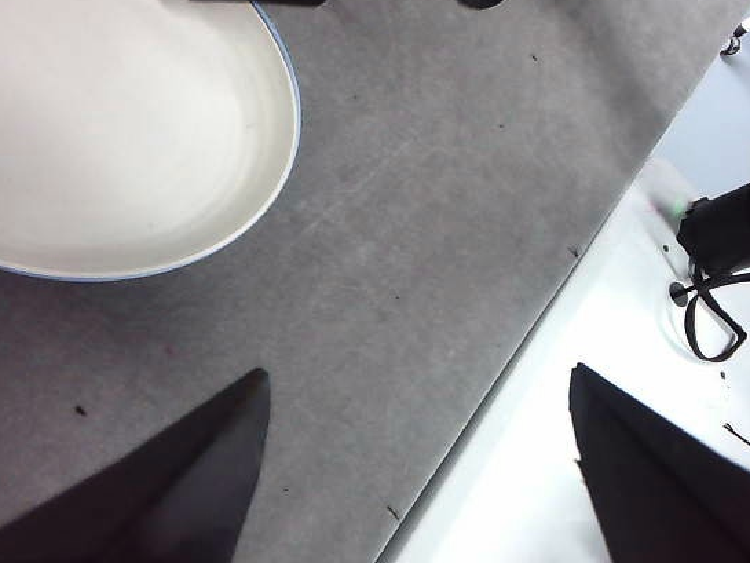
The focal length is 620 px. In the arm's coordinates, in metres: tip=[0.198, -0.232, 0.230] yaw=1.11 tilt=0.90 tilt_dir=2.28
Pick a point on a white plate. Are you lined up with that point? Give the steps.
White plate: at (109, 123)
Going straight down, the gripper lands at: (227, 470)
Offset right in the image ≈ -0.081 m
Offset up in the image ≈ 0.153 m
Image right, in the arm's axes = (cos(yaw), sin(yaw)) = (cos(1.11), sin(1.11)) = (0.445, 0.896)
Image up, in the arm's axes = (-sin(yaw), cos(yaw)) = (-0.896, 0.445)
Move = offset right · image right + offset up · image up = -0.081 · (0.445, 0.896) + 0.153 · (-0.896, 0.445) = (-0.173, -0.004) m
Goal = tip + move = (0.198, -0.232) + (-0.173, -0.004) = (0.025, -0.236) m
Length of the move = √((-0.173)² + (-0.004)²) = 0.173 m
Lined up (within 0.02 m)? 0.173 ≥ 0.02, so no
